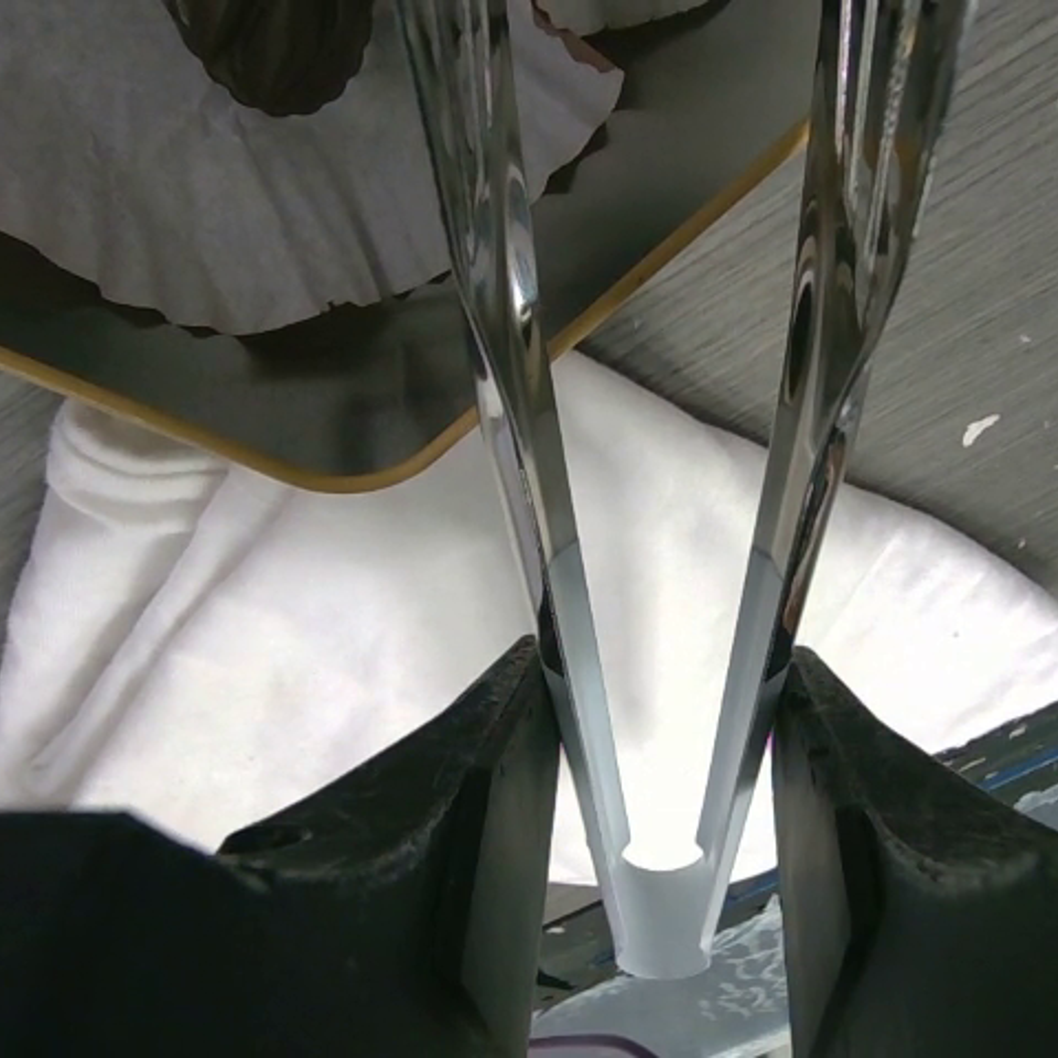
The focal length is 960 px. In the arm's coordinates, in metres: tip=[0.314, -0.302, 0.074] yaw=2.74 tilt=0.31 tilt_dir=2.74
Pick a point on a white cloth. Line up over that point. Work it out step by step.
White cloth: at (256, 618)
Where the gripper would land: (601, 494)
Gap right in the image ≈ -0.064 m
Gap up in the image ≈ -0.013 m
Image right, in the arm's axes = (cos(yaw), sin(yaw)) = (cos(2.74), sin(2.74)) = (-0.920, 0.391)
Image up, in the arm's axes = (-sin(yaw), cos(yaw)) = (-0.391, -0.920)
Move = gap right · image right + gap up · image up = -0.064 · (-0.920, 0.391) + (-0.013) · (-0.391, -0.920) = (0.064, -0.013) m
New position = tip + move = (0.314, -0.302) + (0.064, -0.013) = (0.378, -0.315) m
Length of the move = √(0.064² + (-0.013)²) = 0.065 m
Already lined up (within 0.02 m)? 0.065 ≥ 0.02, so no
